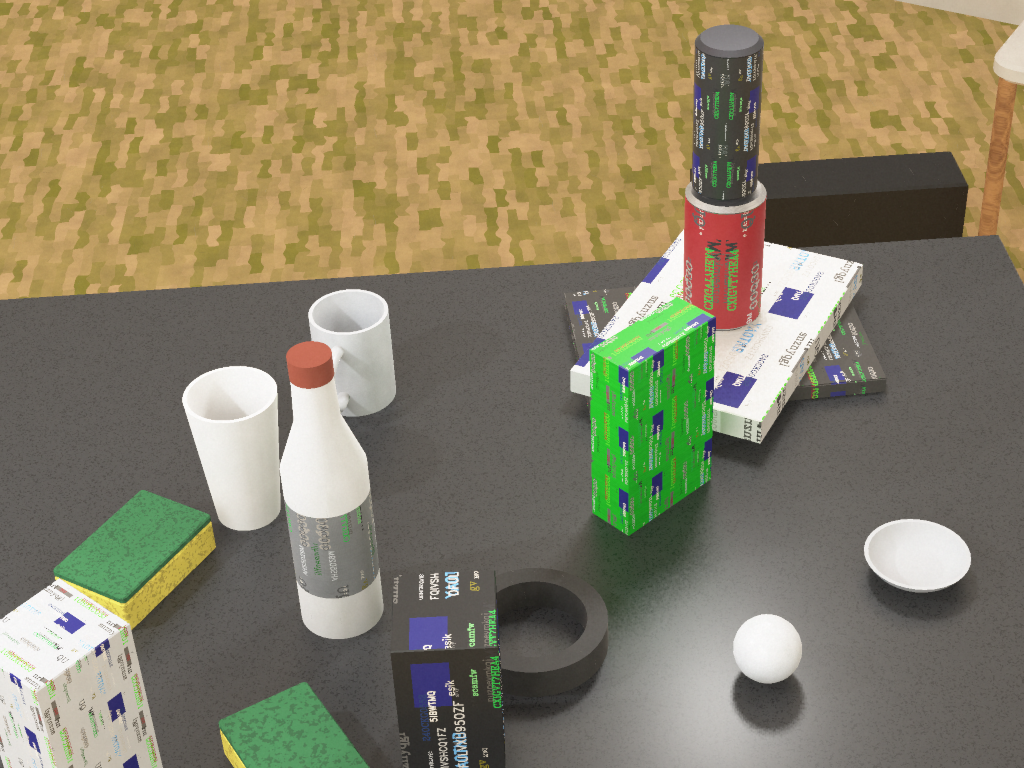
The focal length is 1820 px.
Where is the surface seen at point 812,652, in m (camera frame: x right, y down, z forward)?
(0.211, 0.189, 1.277)

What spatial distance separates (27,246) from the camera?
3276 mm

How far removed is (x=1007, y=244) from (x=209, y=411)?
2089mm

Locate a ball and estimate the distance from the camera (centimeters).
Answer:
[767,648], 122.6 centimeters

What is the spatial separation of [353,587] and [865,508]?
40.4cm

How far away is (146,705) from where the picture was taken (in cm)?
106.4

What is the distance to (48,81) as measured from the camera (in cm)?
379.6

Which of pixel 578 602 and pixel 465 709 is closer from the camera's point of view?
pixel 465 709

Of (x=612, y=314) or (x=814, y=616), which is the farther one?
(x=612, y=314)

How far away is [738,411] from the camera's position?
4.728ft

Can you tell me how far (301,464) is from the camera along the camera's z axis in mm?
1221

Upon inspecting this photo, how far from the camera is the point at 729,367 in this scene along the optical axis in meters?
1.489

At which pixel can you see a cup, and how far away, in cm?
[237,443], 134.4 cm

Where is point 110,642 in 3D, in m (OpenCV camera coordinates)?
(-0.225, 0.145, 1.018)

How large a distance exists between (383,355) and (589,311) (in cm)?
20.8

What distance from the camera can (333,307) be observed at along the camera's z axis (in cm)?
152.0

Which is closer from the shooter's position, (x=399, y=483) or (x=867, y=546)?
(x=867, y=546)

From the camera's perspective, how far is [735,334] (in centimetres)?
152.5

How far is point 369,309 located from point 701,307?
27.8cm
